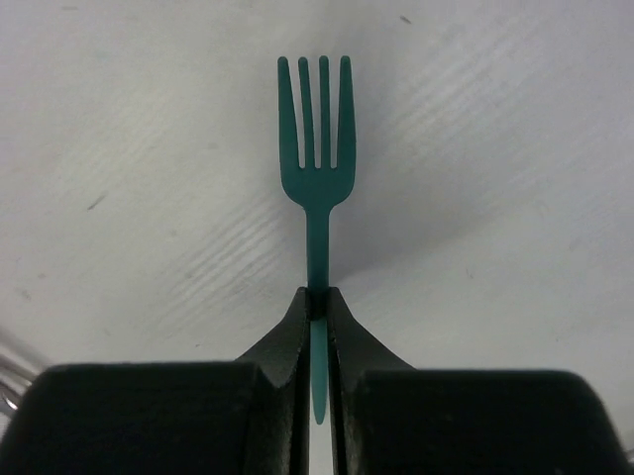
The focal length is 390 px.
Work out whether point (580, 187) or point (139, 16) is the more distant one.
Point (580, 187)
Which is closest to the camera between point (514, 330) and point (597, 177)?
Point (597, 177)
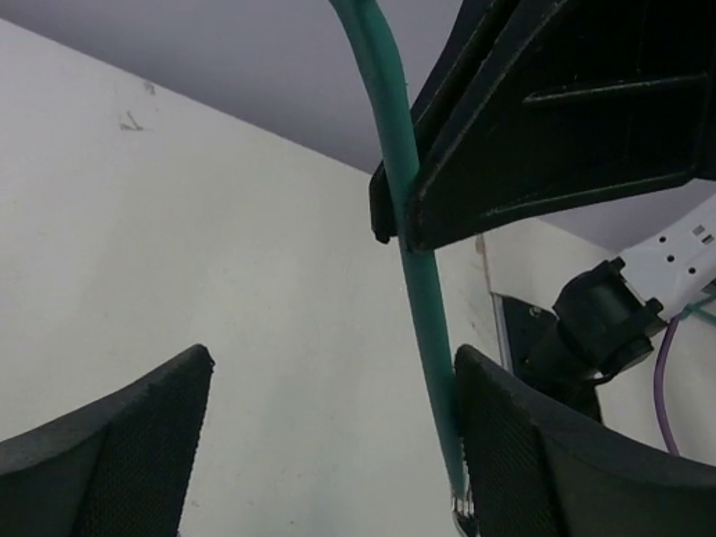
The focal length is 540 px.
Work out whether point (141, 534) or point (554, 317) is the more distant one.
Point (554, 317)
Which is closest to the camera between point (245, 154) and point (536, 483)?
Point (536, 483)
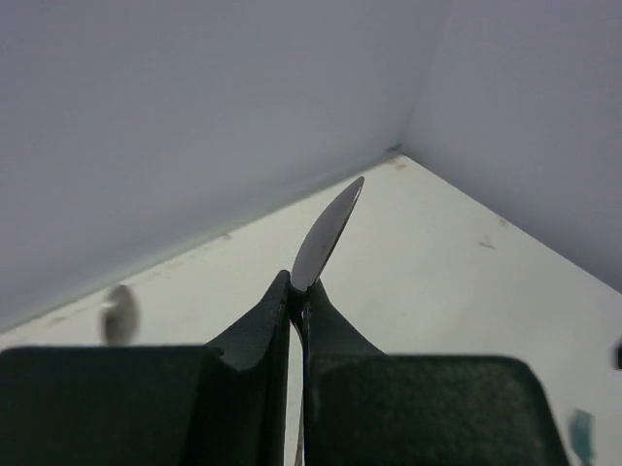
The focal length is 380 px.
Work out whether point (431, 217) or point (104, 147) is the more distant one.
Point (431, 217)
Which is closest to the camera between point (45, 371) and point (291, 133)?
Point (45, 371)
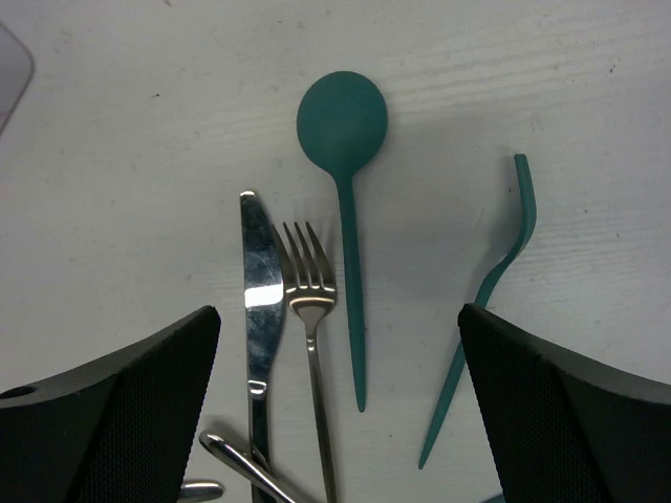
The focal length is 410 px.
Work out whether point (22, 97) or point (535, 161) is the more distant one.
Point (22, 97)
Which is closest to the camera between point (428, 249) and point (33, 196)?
Point (428, 249)
